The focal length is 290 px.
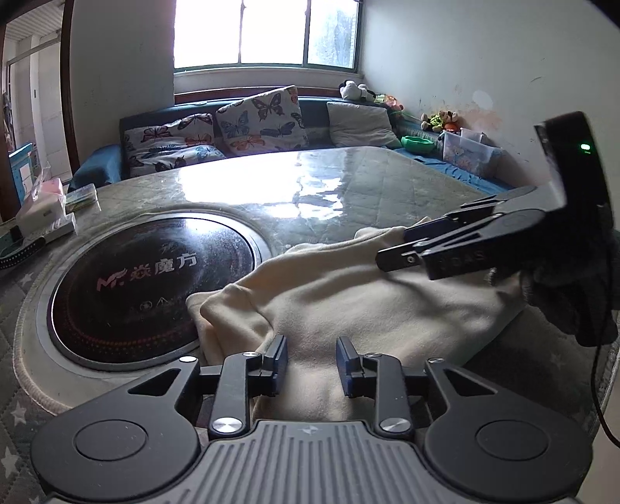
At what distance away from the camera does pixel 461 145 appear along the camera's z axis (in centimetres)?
170.4

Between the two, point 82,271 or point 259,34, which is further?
point 259,34

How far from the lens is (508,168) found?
1.624 meters

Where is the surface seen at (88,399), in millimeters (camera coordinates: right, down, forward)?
(-151, 86, 137)

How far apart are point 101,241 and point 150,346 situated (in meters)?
0.203

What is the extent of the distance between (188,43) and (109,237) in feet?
8.610

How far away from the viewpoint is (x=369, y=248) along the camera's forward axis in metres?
0.238

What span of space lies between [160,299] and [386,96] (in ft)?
9.127

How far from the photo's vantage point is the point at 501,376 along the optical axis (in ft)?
0.571

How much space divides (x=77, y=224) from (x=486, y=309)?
1.659 feet

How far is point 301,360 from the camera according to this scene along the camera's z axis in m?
0.159

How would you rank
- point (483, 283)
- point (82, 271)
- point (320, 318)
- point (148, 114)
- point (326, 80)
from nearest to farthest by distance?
point (320, 318) < point (483, 283) < point (82, 271) < point (148, 114) < point (326, 80)

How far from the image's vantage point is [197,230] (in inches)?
12.48

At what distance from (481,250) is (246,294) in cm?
15.8

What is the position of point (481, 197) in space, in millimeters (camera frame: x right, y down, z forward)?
(338, -150, 483)

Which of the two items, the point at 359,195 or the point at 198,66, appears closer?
the point at 359,195

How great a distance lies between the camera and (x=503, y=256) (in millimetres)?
140

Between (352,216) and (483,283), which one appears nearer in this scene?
(483,283)

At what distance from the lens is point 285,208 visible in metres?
0.366

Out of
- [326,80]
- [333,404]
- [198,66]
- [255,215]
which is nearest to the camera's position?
[333,404]

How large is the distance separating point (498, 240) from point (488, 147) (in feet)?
6.454

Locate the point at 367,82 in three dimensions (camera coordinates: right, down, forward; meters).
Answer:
(0.609, -2.035, 2.546)

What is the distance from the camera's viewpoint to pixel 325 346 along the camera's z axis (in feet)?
0.542
